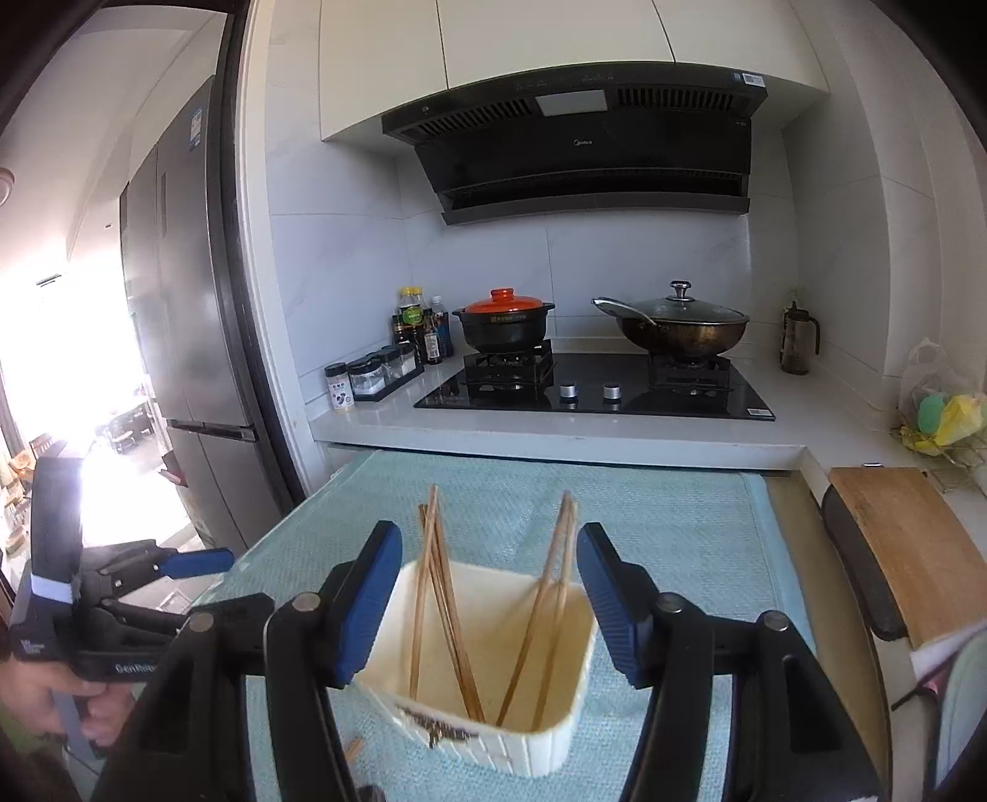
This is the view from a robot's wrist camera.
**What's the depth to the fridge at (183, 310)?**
About 32.0in.

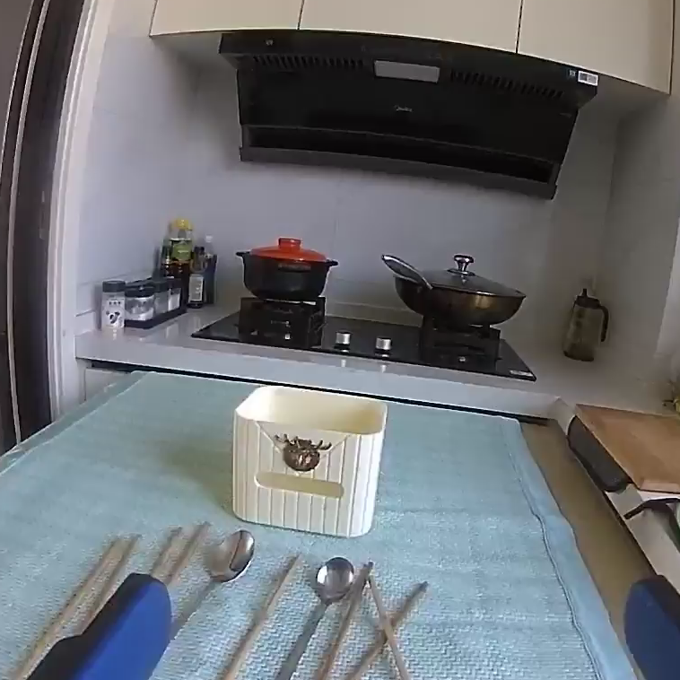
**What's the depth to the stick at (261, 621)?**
About 17.2in.

